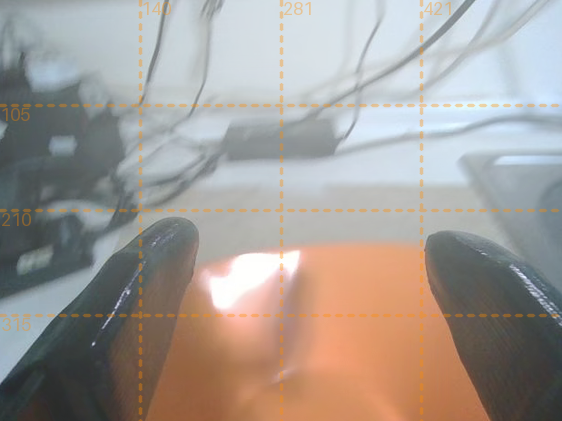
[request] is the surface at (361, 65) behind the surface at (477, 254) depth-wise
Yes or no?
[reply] Yes.
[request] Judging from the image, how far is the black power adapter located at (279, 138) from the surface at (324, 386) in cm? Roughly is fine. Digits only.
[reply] 31
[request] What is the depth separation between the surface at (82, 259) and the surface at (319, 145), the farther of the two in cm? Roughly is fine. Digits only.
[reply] 13
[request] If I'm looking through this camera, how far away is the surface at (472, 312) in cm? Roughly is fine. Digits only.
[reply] 8
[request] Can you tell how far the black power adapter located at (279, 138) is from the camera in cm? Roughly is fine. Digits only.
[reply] 44
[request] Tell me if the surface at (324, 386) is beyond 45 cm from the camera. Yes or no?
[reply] No.
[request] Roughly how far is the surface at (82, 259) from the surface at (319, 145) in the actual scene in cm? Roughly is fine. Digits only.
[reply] 28
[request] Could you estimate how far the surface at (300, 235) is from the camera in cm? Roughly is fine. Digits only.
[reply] 33
